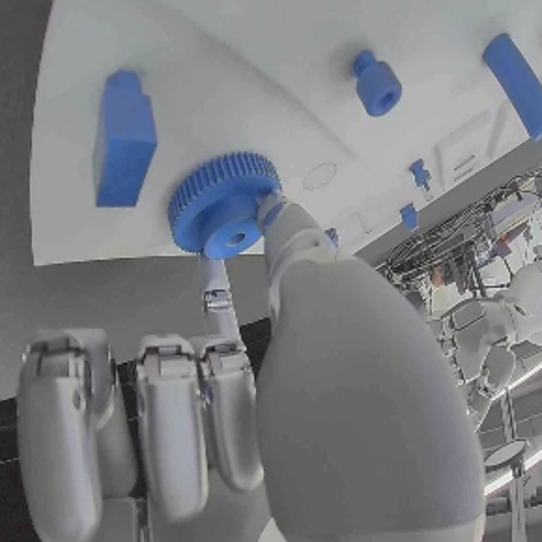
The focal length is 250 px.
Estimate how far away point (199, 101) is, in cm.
7.1
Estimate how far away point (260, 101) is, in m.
0.082
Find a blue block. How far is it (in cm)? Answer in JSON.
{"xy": [122, 139], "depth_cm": 4.5}
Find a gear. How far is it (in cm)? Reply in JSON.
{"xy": [225, 208], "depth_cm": 10.8}
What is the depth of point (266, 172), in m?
0.108
